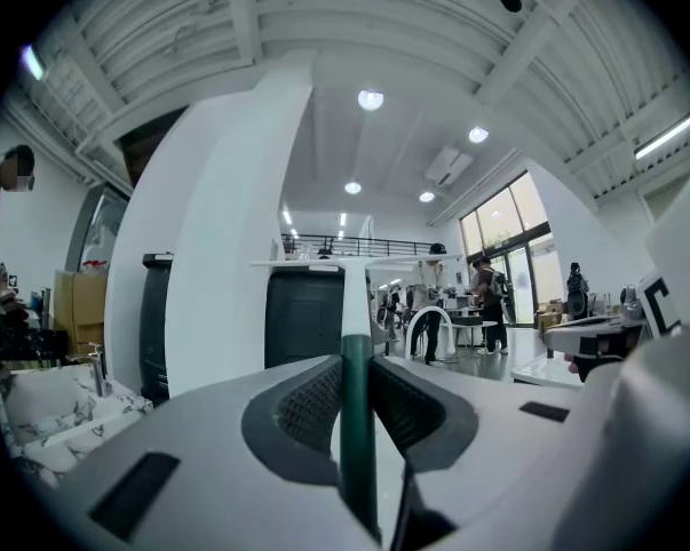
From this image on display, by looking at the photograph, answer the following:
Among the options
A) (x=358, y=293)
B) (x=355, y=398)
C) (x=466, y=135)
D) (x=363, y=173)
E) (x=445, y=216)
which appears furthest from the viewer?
(x=445, y=216)

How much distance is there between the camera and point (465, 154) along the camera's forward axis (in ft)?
11.987

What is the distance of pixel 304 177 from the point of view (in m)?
5.572

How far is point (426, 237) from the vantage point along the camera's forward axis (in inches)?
257.41

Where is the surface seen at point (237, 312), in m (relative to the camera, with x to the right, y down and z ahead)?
(-0.276, 0.096, 0.403)

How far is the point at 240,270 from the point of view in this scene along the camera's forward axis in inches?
16.52

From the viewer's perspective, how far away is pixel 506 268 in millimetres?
4203

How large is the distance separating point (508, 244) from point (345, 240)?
5.584 metres

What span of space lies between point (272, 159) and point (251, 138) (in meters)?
0.107

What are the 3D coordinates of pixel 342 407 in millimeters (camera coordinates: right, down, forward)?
(-2, 80, 91)

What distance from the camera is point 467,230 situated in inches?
226.24

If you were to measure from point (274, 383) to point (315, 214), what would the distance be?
6523 millimetres

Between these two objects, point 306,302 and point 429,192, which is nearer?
point 306,302

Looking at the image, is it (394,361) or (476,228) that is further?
(476,228)

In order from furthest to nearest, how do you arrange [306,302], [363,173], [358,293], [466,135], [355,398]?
[363,173]
[466,135]
[306,302]
[358,293]
[355,398]

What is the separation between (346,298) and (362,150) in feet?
18.678

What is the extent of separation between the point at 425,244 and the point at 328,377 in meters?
7.293

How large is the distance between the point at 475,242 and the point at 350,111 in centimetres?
592.0

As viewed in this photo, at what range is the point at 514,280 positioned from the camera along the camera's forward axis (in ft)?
12.921

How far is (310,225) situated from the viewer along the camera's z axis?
624.5 cm

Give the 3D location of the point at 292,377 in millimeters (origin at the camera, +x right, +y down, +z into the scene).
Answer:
(-24, 46, 70)

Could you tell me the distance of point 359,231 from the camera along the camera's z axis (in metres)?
6.505

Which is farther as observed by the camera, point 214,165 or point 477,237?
point 477,237
